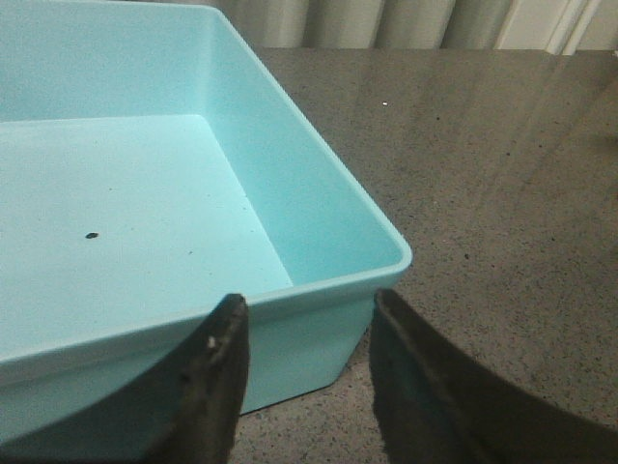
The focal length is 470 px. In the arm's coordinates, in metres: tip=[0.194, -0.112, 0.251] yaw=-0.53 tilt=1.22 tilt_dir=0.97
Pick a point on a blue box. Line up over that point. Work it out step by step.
Blue box: at (168, 184)
Spot straight below the gripper: below the picture
Offset right in the picture ≈ -0.078 m
Offset up in the picture ≈ 0.228 m
Picture right, in the arm's axes = (cos(yaw), sin(yaw)) = (cos(-0.53), sin(-0.53)) = (0.863, -0.506)
Picture up, in the arm's axes = (-sin(yaw), cos(yaw)) = (0.506, 0.863)
Move = offset right * picture right + offset up * picture up = -0.078 * (0.863, -0.506) + 0.228 * (0.506, 0.863) = (0.048, 0.236) m
Goal = tip + move = (0.194, -0.112) + (0.048, 0.236) = (0.242, 0.124) m
Distance to move = sqrt(0.048^2 + 0.236^2) = 0.241 m
Lined up before moving (within 0.02 m)? 0.241 >= 0.02, so no
